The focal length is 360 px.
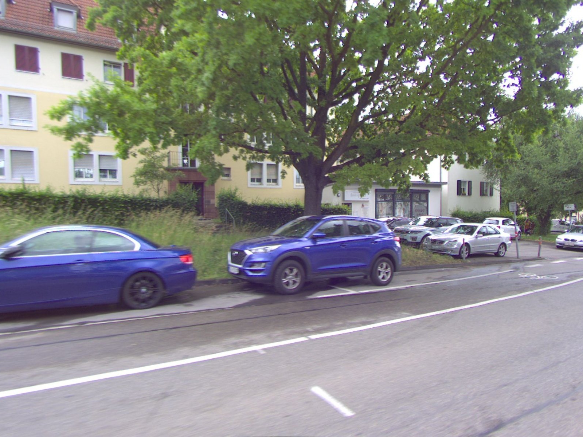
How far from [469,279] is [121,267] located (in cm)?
858

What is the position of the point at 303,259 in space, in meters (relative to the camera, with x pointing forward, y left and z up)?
(7.61, -0.25, -0.83)

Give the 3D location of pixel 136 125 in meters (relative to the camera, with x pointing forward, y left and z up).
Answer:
(9.51, 4.15, 2.40)

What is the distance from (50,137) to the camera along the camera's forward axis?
65.0 ft

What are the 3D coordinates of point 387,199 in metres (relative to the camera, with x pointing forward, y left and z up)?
(28.90, -7.67, 1.48)

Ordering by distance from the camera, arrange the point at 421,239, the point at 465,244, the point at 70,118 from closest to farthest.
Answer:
the point at 70,118 < the point at 421,239 < the point at 465,244

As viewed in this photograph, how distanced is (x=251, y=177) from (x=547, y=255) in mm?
18290

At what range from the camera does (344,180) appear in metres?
14.9

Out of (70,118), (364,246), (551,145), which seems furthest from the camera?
(551,145)

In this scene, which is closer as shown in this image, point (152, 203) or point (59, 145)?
point (152, 203)

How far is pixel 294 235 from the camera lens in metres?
7.68

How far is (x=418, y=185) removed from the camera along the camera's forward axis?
3055 cm

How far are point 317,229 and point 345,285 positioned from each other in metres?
1.49

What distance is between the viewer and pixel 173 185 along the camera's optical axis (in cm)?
2255

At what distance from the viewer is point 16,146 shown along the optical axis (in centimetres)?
1901

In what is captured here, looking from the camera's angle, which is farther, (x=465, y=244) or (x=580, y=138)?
(x=580, y=138)

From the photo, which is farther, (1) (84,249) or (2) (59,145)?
(2) (59,145)

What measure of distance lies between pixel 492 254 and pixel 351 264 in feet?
34.9

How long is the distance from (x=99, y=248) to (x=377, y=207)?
83.4 feet

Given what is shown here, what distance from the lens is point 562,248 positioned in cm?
2147

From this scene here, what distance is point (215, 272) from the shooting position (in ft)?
29.0

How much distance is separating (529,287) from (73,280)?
9.54 meters

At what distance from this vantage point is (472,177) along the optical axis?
1377 inches
